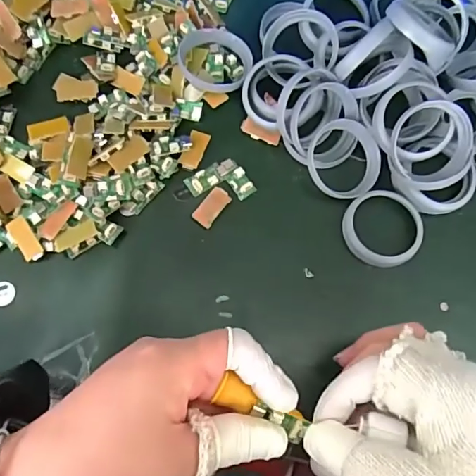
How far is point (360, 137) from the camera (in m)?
0.354
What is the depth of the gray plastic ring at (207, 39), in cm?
37.9
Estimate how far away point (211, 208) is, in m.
0.352
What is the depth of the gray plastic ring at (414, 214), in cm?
35.5
